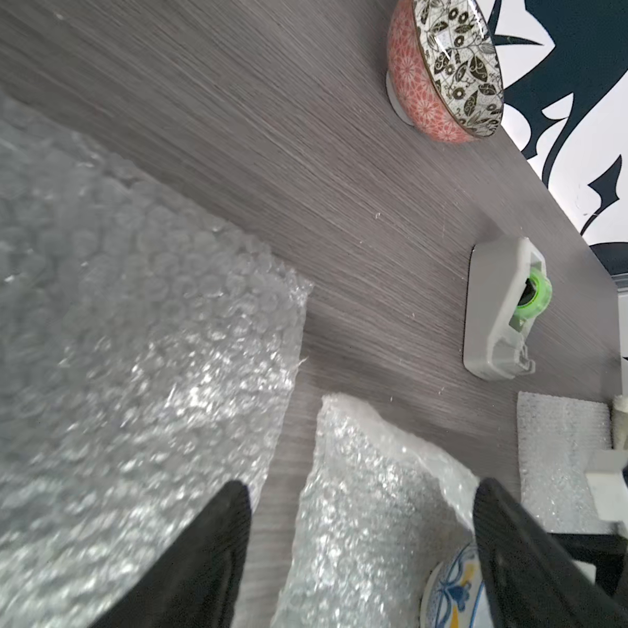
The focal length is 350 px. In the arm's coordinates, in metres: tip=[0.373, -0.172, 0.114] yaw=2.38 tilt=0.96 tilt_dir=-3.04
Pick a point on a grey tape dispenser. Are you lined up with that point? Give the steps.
Grey tape dispenser: pixel (504, 310)
Spot straight below the gripper: (218, 455)
Gap right in the picture ≈ 0.221 m
Gap up in the picture ≈ 0.086 m
Picture right, in the arm's axes = (cos(yaw), sin(yaw)) = (cos(2.38), sin(2.38)) = (-0.724, 0.690)
Picture up, in the arm's axes = (-sin(yaw), cos(yaw)) = (-0.690, -0.724)
Move = gap right * picture right + gap up * picture up = 0.221 * (-0.724, 0.690) + 0.086 * (-0.690, -0.724) = (-0.219, 0.090) m
Goal = tip + move = (0.373, -0.172) + (-0.219, 0.090) = (0.154, -0.082) m
Length of the move = sqrt((-0.219)^2 + 0.090^2) = 0.237 m
Lined up (within 0.02 m)? 0.237 >= 0.02, so no
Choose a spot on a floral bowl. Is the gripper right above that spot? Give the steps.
Floral bowl: pixel (446, 71)
Spot straight below the gripper: (218, 455)
Gap right in the picture ≈ 0.164 m
Gap up in the picture ≈ 0.275 m
Picture right, in the arm's axes = (cos(yaw), sin(yaw)) = (cos(2.38), sin(2.38)) = (-0.724, 0.690)
Picture up, in the arm's axes = (-sin(yaw), cos(yaw)) = (-0.690, -0.724)
Move = gap right * picture right + gap up * picture up = 0.164 * (-0.724, 0.690) + 0.275 * (-0.690, -0.724) = (-0.308, -0.086) m
Goal = tip + move = (0.373, -0.172) + (-0.308, -0.086) = (0.065, -0.258) m
Length of the move = sqrt((-0.308)^2 + (-0.086)^2) = 0.320 m
Lined up (within 0.02 m)? 0.320 >= 0.02, so no
